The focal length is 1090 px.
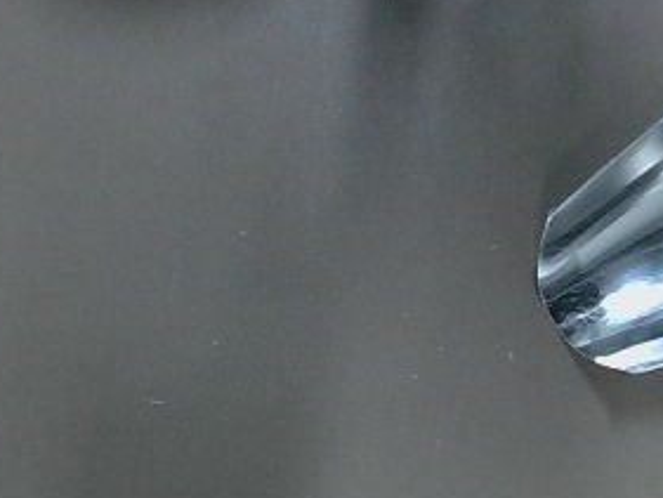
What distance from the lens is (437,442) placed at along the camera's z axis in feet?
1.347

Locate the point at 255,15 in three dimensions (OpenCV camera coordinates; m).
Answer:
(-0.030, -0.092, 0.449)

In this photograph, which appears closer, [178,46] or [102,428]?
[102,428]

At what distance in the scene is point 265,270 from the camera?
16.84 inches

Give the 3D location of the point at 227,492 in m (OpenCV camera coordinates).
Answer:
(-0.040, 0.093, 0.412)

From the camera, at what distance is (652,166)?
1.319ft

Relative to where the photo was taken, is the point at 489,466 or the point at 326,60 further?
the point at 326,60

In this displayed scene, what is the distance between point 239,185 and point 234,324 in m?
0.055

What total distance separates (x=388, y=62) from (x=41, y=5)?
5.54 inches

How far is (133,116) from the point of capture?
0.443m

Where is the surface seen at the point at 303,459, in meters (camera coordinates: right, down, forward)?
(-0.011, 0.080, 0.412)

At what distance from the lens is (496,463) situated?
1.338 feet

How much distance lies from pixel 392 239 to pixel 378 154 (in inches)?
1.35

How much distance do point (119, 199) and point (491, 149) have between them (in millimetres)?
148

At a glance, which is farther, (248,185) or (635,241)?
(248,185)

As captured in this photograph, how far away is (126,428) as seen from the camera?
1.374ft

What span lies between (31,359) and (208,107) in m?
0.121

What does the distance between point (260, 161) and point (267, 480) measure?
125 millimetres

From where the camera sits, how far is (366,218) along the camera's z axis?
43.0cm

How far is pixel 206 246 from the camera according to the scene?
0.431m

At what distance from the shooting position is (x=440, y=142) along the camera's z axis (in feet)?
1.424
